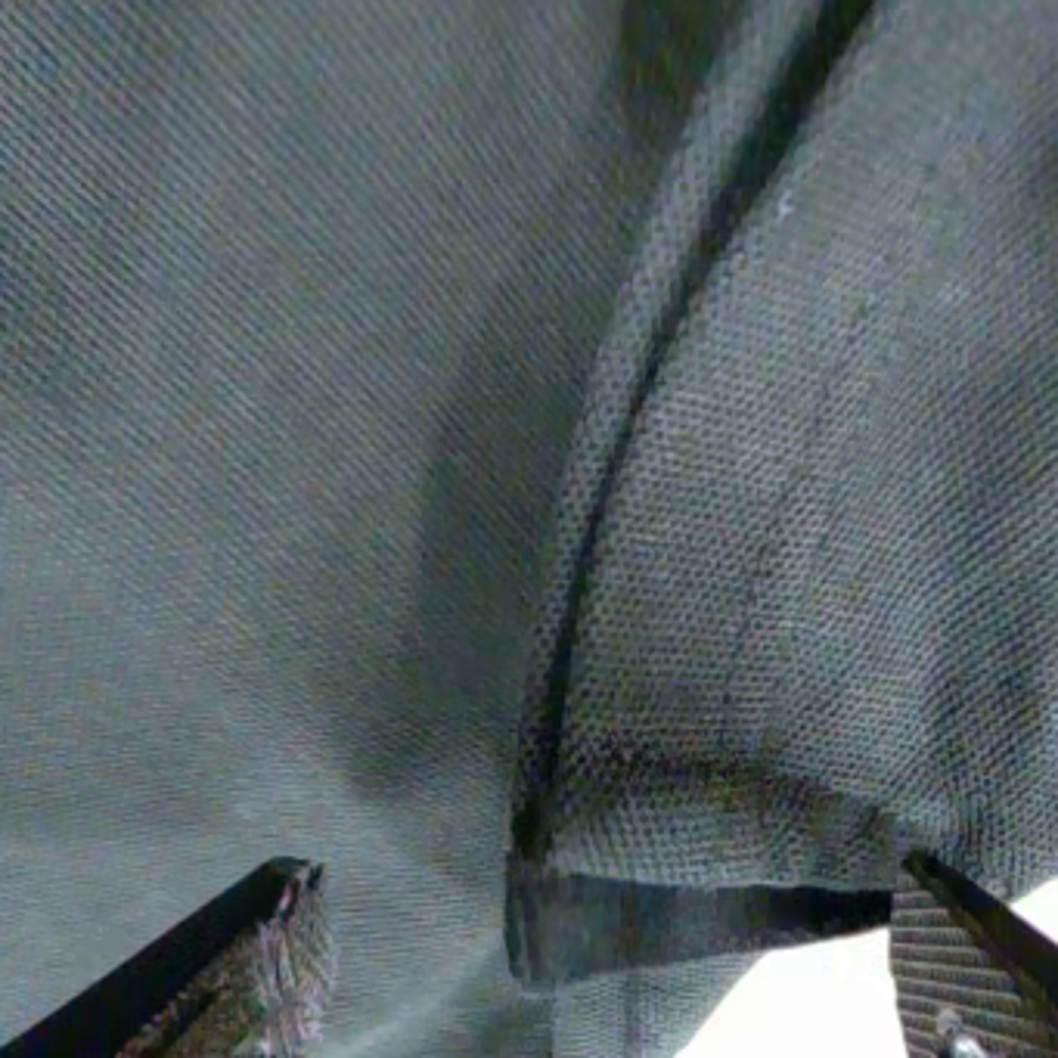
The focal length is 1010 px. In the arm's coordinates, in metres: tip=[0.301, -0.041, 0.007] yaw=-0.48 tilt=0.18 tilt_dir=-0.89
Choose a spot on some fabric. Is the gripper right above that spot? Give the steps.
Fabric: at (699, 439)
Where the gripper would land: (583, 777)
Offset right in the picture ≈ 0.009 m
Offset up in the picture ≈ 0.044 m
Picture right, in the arm's axes = (cos(yaw), sin(yaw)) = (cos(-0.48), sin(-0.48)) = (0.887, -0.462)
Picture up, in the arm's axes = (-sin(yaw), cos(yaw)) = (0.462, 0.887)
Move = offset right × picture right + offset up × picture up = 0.009 × (0.887, -0.462) + 0.044 × (0.462, 0.887) = (0.028, 0.035) m
Target = tip + move = (0.301, -0.041) + (0.028, 0.035) = (0.329, -0.006) m
Distance to move = √(0.028² + 0.035²) = 0.045 m
Lined up (within 0.02 m)? 0.045 ≥ 0.02, so no
